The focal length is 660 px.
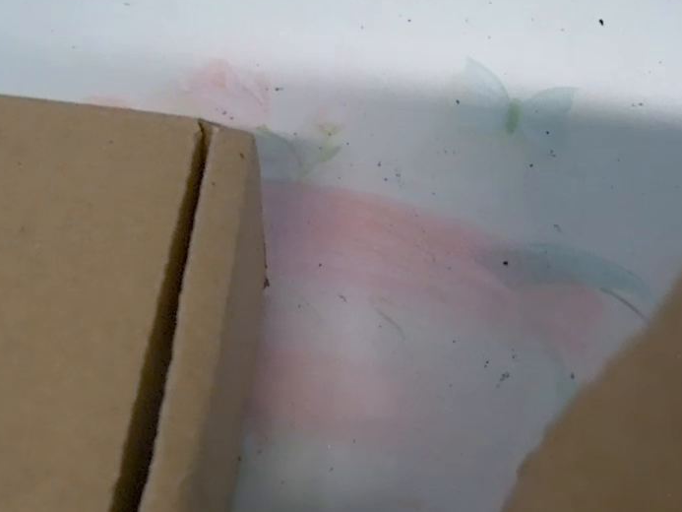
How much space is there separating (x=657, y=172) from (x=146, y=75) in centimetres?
17.1

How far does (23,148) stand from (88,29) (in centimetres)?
11.6

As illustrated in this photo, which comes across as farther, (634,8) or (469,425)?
(634,8)

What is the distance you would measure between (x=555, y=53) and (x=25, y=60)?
0.580ft

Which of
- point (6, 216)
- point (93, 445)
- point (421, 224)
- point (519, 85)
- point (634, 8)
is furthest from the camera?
point (634, 8)

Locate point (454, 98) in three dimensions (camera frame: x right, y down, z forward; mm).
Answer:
(41, -49, 235)

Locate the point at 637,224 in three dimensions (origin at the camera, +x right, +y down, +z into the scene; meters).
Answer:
(0.097, -0.009, 0.205)

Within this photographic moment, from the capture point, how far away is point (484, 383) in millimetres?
173

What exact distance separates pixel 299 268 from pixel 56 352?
83mm

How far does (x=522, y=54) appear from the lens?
249mm

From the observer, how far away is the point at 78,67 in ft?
0.785

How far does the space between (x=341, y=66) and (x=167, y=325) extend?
0.463ft

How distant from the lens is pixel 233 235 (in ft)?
0.440

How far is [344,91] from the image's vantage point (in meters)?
0.236

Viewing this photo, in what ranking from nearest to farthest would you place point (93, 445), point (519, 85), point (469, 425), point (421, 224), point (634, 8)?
1. point (93, 445)
2. point (469, 425)
3. point (421, 224)
4. point (519, 85)
5. point (634, 8)

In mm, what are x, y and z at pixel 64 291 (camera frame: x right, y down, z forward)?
(-47, 7, 127)

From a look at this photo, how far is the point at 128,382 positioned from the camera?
118 millimetres

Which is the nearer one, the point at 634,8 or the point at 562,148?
the point at 562,148

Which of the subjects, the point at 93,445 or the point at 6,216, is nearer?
the point at 93,445

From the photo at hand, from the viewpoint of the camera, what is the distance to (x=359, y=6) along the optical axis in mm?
261

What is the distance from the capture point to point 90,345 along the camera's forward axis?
0.121 metres

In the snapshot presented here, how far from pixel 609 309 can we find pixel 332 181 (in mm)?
92

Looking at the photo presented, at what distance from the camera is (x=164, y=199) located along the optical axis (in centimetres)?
13.9
